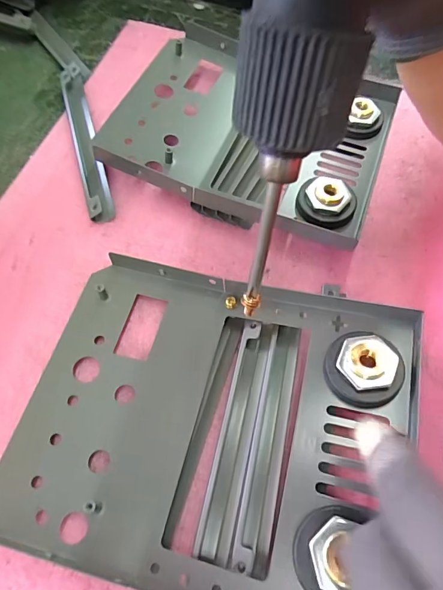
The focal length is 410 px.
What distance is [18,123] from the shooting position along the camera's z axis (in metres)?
0.327

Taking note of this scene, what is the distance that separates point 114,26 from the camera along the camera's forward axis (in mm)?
389

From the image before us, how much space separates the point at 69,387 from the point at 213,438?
0.081m

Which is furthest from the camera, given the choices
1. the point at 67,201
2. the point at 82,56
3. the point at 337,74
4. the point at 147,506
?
the point at 82,56

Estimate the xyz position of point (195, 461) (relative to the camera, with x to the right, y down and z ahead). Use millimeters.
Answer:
(-13, 86, 212)

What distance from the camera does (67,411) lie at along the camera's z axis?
214 mm

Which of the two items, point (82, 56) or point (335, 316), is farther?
point (82, 56)

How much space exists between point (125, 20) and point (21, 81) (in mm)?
120

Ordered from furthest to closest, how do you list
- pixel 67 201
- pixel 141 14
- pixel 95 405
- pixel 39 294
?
1. pixel 141 14
2. pixel 67 201
3. pixel 39 294
4. pixel 95 405

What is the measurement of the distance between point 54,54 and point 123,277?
24.0 cm

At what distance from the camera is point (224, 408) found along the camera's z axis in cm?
22.7

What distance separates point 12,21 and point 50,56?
0.044 metres

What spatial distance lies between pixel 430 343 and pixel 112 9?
0.418m

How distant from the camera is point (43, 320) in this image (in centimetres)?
24.3

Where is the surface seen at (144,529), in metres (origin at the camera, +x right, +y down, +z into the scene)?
(-0.036, 0.109, 0.191)

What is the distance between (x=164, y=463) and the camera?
0.680 feet

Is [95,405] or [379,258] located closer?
[95,405]

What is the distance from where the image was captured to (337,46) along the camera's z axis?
0.089 metres

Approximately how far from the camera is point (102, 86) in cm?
34.3

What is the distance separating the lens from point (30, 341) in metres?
0.237

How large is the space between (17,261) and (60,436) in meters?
0.119

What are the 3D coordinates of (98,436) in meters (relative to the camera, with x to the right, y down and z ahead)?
(-0.063, 0.072, 0.209)
